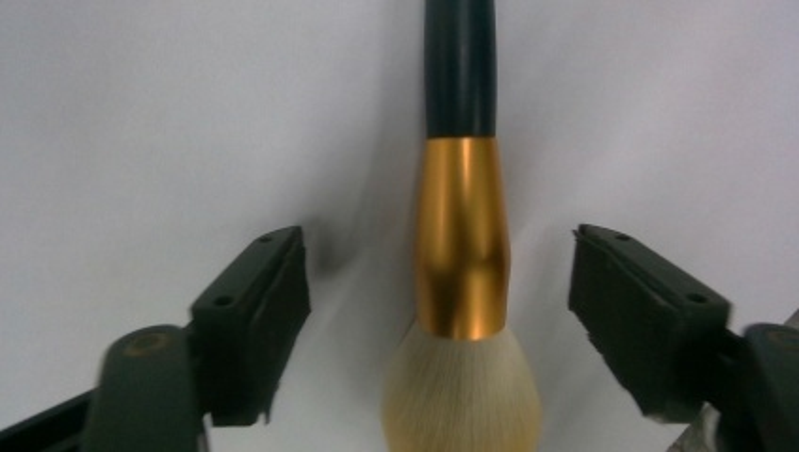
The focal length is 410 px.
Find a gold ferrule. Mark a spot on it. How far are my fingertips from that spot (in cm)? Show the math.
Where the fingertips would meet: at (434, 253), depth ≈ 11.4 cm
Gold ferrule: at (462, 223), depth ≈ 9.8 cm
Forward = object depth - fingertip depth = 9.8 - 11.4 = -1.6 cm
Right of the fingertips ≈ 0.5 cm
Down from the fingertips ≈ -0.8 cm
Total distance = √(forward² + right² + down²) = √((-1.6)² + 0.5² + (-0.8)²) = 1.9 cm
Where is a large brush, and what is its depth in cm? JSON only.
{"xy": [458, 396], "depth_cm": 8.9}
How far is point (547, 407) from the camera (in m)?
0.144
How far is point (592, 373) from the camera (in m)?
0.143
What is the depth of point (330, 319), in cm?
12.4
